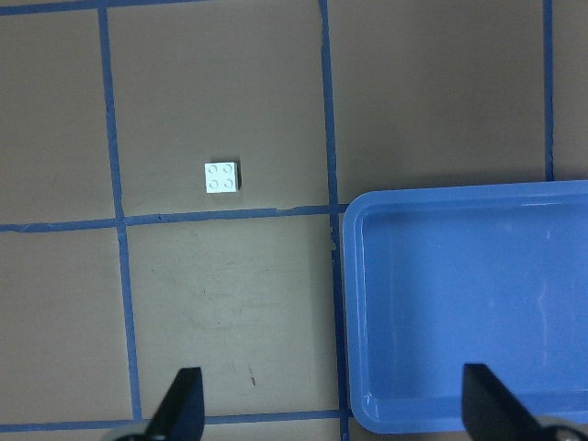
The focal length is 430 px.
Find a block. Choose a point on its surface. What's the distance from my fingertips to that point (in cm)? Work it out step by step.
Where the fingertips would meet: pixel (329, 375), depth ~ 16.0 cm
Block: pixel (222, 176), depth ~ 47.5 cm
Ahead = object depth - fingertip depth = 47.5 - 16.0 = 31.5 cm
Right of the fingertips ~ -9.4 cm
Down from the fingertips ~ -10.8 cm
Straight-line distance = sqrt(ahead**2 + right**2 + down**2) = sqrt(31.5**2 + (-9.4)**2 + (-10.8)**2) = 34.6 cm
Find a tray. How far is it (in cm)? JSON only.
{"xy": [469, 304], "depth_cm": 48.2}
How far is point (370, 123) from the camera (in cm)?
47.2
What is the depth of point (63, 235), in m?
0.489
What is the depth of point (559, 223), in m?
0.474
